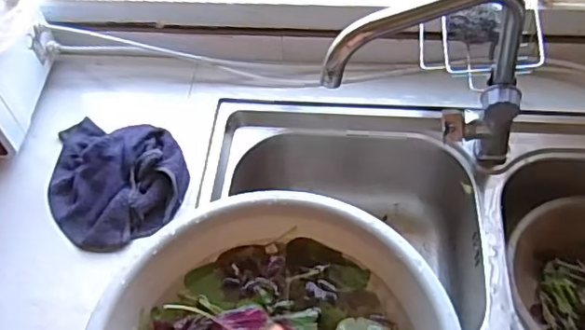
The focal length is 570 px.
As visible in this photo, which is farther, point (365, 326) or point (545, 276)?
point (545, 276)

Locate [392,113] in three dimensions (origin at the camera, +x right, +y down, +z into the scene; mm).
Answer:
(144, -74, 828)

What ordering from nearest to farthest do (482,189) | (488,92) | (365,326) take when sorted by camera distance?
(365,326)
(488,92)
(482,189)

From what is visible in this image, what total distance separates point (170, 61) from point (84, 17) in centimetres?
13.7

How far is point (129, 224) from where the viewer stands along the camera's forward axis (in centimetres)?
70.1

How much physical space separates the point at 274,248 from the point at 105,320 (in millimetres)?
191

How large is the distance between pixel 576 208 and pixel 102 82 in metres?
0.739

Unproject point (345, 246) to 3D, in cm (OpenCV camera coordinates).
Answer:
(5.5, 8.5, 59.6)

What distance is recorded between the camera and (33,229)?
717mm

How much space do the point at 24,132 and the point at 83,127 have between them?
7.6 centimetres

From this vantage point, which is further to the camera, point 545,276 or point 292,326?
point 545,276

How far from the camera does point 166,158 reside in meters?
0.729

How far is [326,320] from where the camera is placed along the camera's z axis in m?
0.574

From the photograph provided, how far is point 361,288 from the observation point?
609 millimetres

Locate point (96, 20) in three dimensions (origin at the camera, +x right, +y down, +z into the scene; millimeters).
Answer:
(-289, -212, 848)

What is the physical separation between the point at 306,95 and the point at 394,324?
0.387 m

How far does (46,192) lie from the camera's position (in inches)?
29.46

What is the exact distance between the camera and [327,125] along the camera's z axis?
83.4 centimetres

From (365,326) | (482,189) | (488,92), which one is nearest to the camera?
(365,326)

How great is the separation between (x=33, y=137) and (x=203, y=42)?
280 mm

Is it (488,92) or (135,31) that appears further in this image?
(135,31)

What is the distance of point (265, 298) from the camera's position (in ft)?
1.911

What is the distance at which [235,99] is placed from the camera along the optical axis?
84.0cm
